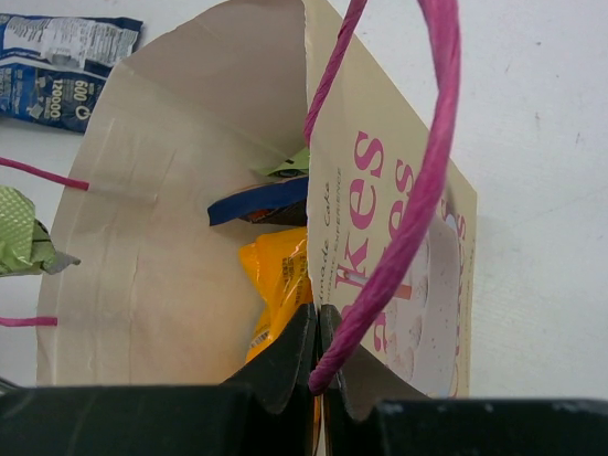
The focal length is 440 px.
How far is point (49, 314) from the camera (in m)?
0.216
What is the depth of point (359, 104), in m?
0.172
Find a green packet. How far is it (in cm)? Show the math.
Location: (6, 241)
Opposite edges: (19, 193), (19, 274)
Size in pixels = 274 - 193 = 81 px
Real size ≈ 2.3 cm
Depth = focal length × real size / size in pixels = 440 × 2.3 / 81 = 12.5 cm
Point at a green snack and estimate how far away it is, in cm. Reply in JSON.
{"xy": [295, 166], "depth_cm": 28.3}
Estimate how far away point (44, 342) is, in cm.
21.0
